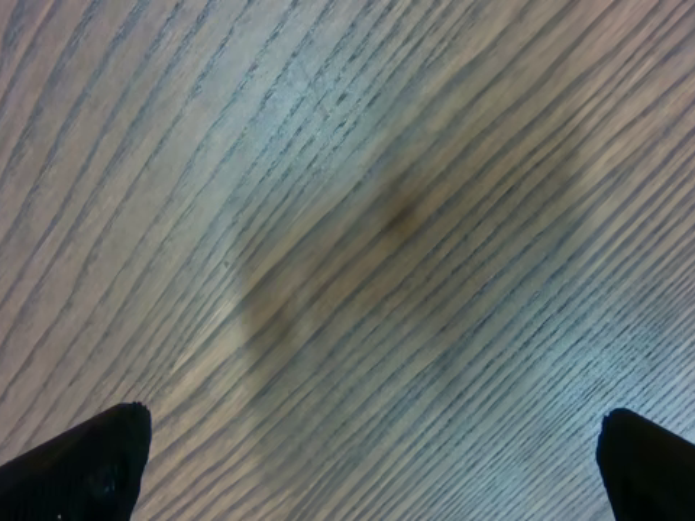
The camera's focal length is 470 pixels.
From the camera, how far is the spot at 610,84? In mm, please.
149 millimeters
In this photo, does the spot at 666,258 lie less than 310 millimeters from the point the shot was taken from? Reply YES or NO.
YES
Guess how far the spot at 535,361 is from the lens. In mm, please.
171 millimeters
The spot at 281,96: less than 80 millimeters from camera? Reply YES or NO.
NO
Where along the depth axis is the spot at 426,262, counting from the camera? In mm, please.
167 millimeters
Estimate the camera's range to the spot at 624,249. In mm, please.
160 millimeters
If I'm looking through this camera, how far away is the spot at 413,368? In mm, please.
176 millimeters
